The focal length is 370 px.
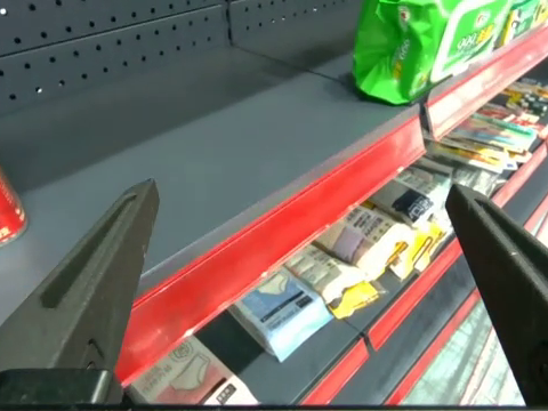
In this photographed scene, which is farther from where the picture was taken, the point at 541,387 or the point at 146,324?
the point at 146,324

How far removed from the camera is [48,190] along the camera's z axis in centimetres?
29.4

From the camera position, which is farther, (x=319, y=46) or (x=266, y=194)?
(x=319, y=46)

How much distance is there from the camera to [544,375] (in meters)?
0.083

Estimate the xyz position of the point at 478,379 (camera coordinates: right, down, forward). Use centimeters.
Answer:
(59.5, 50.6, 107.4)

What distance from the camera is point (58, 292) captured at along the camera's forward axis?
0.085m

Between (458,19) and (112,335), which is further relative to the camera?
(458,19)

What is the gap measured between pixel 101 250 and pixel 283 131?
0.853 feet

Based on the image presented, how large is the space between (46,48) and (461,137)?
0.977 meters

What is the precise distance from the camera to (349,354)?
0.628 m

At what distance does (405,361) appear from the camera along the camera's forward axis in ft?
3.185

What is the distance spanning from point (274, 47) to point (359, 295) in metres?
0.445

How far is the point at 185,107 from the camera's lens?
390 mm

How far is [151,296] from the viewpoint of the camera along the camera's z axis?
21.8 cm

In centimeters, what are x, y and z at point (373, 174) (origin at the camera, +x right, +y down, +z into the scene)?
(8.8, -2.8, 33.3)

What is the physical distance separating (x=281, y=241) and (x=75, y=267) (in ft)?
0.622

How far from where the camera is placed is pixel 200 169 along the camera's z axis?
0.301m

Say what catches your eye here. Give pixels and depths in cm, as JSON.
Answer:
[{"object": "grey top shelf board", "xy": [220, 137], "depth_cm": 33.9}, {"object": "green wipes pack", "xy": [437, 46], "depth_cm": 33.7}]
